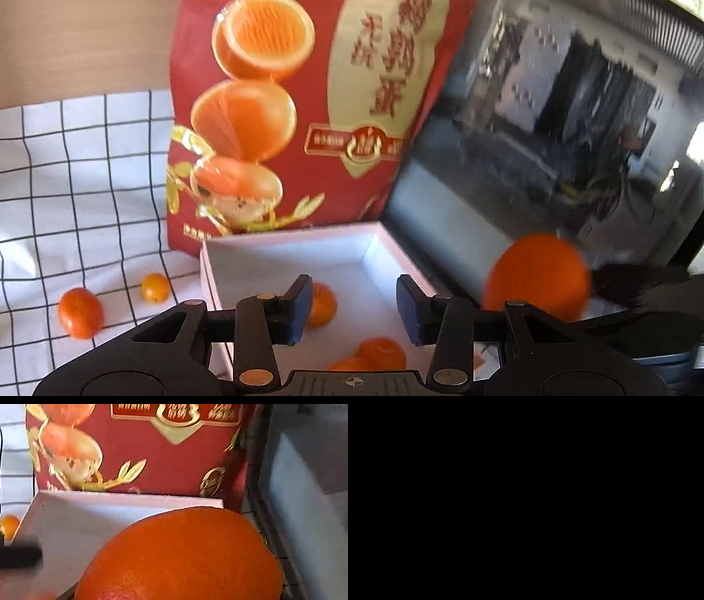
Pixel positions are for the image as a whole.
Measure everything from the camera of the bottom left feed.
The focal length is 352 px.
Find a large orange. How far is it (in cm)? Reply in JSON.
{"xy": [177, 596], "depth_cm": 9.1}
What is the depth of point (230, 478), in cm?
36.3
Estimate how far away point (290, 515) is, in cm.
34.1
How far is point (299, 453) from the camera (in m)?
0.322
